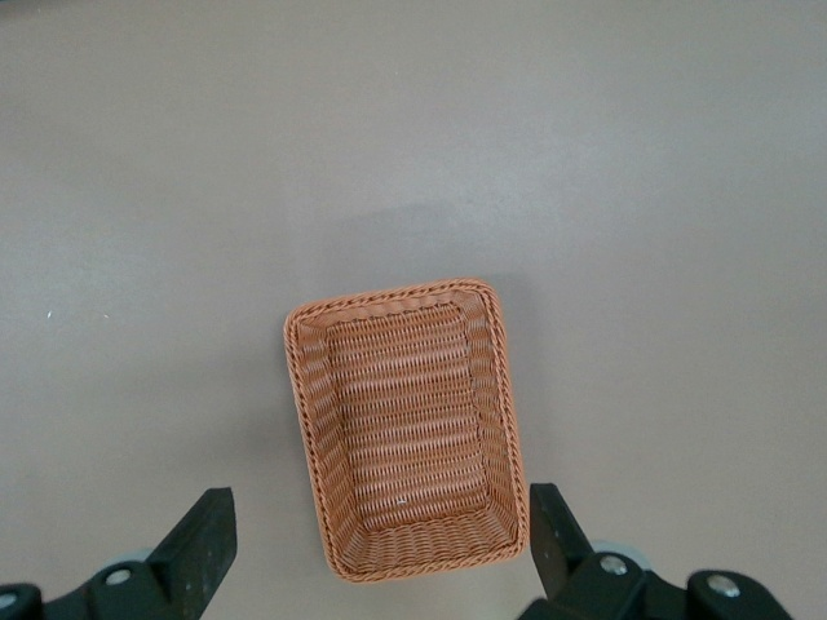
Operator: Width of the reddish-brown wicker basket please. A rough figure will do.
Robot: Around 24 centimetres across.
